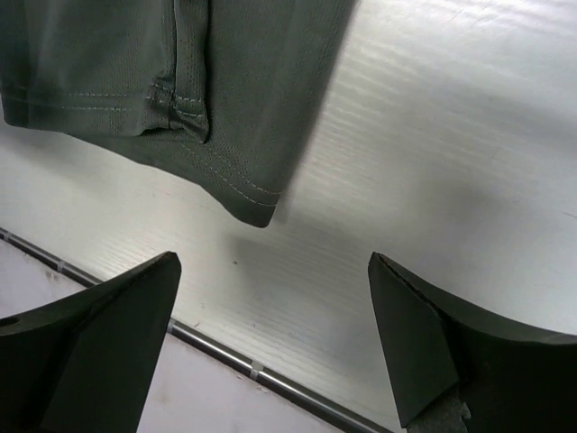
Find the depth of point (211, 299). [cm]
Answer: 21.3 cm
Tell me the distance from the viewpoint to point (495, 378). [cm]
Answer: 6.0 cm
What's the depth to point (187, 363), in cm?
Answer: 24.5 cm
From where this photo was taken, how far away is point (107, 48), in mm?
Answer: 159 mm
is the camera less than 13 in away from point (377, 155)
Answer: yep
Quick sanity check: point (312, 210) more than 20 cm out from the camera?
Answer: nope
